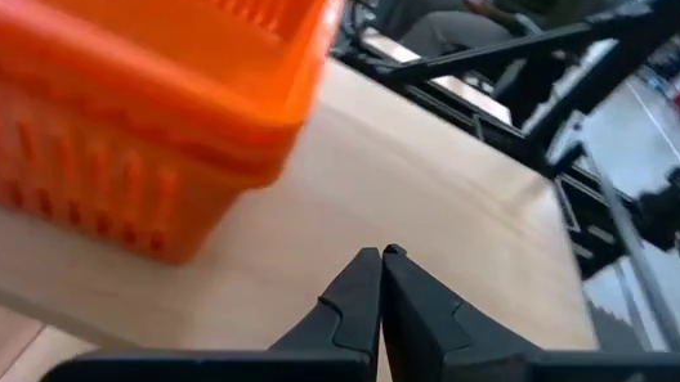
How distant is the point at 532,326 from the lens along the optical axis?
0.177 metres

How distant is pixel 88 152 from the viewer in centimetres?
9.5

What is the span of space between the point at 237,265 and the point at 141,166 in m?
0.052

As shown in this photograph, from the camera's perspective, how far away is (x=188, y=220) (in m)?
0.109

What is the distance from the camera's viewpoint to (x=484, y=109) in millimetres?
633

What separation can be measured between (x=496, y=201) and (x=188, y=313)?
0.578 feet

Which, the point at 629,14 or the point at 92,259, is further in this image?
the point at 629,14

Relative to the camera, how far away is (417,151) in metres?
0.233

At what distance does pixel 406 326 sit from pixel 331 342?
0.072 ft

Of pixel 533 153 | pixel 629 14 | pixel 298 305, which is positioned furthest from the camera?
pixel 533 153

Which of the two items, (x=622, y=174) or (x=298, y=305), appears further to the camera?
(x=622, y=174)

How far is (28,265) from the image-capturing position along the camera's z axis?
0.111 metres

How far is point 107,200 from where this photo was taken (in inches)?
4.24

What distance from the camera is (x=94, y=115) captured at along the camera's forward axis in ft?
0.284

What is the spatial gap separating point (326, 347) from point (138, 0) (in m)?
0.188

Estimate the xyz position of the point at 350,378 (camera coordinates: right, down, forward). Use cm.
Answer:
(0.1, 1.6, 3.4)

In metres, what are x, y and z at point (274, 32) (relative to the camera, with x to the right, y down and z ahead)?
(-0.032, -0.078, 0.206)

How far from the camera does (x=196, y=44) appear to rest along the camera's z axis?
0.187 meters

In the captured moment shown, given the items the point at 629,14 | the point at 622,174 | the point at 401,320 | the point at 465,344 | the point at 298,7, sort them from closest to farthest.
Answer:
the point at 465,344, the point at 401,320, the point at 298,7, the point at 629,14, the point at 622,174

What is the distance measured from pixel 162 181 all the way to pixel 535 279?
0.177m

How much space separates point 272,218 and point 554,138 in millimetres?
509

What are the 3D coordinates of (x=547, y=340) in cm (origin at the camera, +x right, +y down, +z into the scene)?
(9.0, 6.4, 17.6)

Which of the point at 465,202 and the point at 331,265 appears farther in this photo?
the point at 465,202
